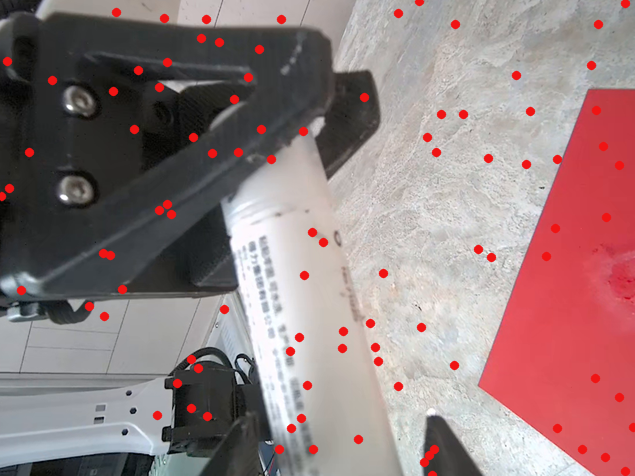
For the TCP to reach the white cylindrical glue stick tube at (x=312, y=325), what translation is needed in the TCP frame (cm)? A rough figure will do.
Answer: left: 0 cm, up: 4 cm, back: 0 cm
